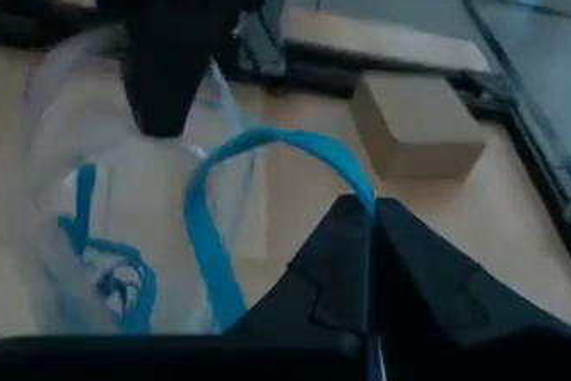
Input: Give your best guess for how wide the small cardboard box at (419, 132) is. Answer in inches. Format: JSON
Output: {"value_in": 4.9}
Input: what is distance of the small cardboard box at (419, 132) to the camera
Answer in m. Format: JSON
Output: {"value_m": 0.541}
